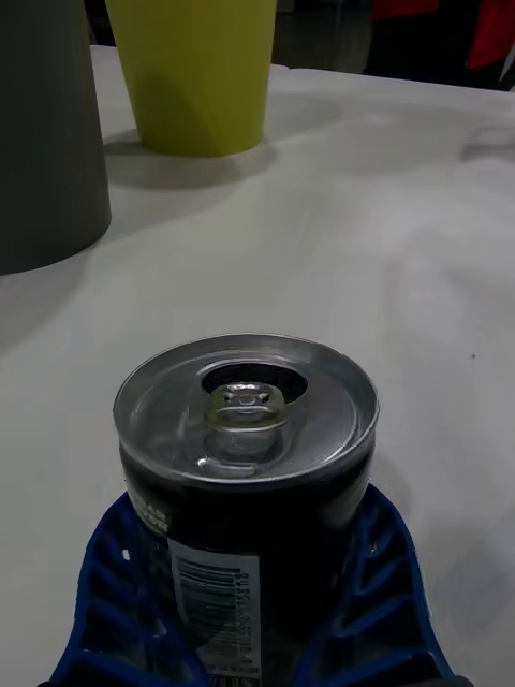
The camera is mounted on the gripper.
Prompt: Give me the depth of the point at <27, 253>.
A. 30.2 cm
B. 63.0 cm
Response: A.

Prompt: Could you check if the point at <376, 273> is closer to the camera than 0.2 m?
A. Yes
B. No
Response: B.

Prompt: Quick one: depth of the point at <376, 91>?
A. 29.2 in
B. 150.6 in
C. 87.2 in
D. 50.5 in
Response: A.

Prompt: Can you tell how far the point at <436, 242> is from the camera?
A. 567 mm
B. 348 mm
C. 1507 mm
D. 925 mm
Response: B.

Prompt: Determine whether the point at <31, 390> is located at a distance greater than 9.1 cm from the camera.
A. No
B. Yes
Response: B.

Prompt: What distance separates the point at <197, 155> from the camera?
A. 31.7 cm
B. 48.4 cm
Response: B.

